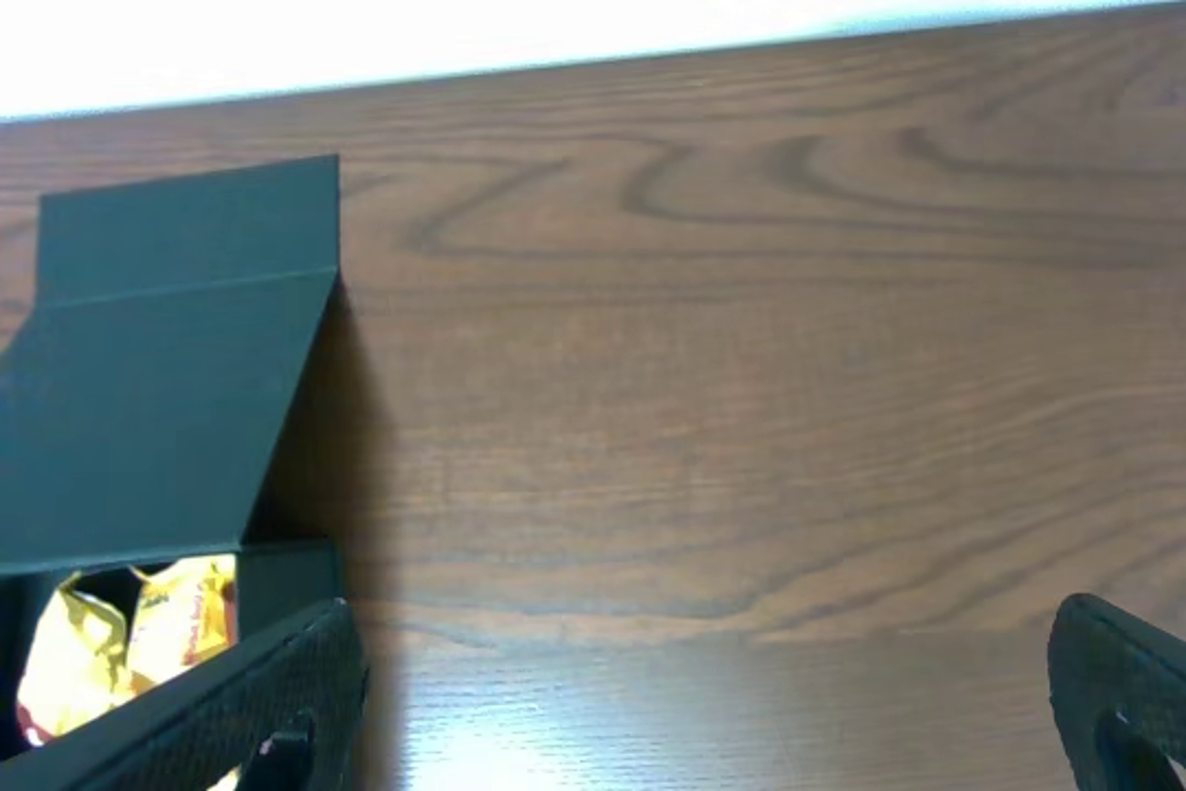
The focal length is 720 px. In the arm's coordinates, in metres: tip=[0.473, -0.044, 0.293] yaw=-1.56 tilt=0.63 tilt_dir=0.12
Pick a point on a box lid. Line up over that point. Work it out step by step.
Box lid: at (154, 359)
Where the gripper would land: (740, 564)
Gap right in the picture ≈ -0.332 m
Gap up in the picture ≈ 0.110 m
Picture right, in the arm's axes = (cos(yaw), sin(yaw)) = (cos(-1.56), sin(-1.56)) = (0.011, -1.000)
Picture up, in the arm's axes = (-sin(yaw), cos(yaw)) = (1.000, 0.011)
Move = gap right × picture right + gap up × picture up = -0.332 × (0.011, -1.000) + 0.110 × (1.000, 0.011) = (0.106, 0.333) m
Goal = tip + move = (0.473, -0.044) + (0.106, 0.333) = (0.579, 0.289) m
Distance to move = √(0.106² + 0.333²) = 0.349 m
Lined up before moving (within 0.02 m)? 0.349 ≥ 0.02, so no
